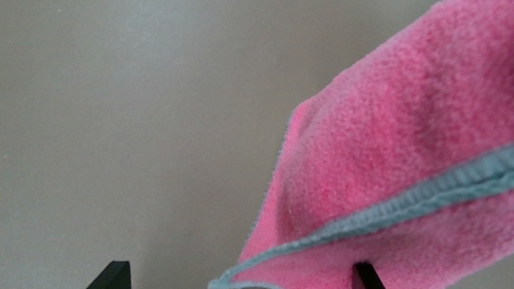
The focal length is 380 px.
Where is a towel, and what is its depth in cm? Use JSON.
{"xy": [426, 166], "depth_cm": 12.7}
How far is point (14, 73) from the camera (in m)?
0.35
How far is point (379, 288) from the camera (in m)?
0.13
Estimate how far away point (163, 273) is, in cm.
30.2
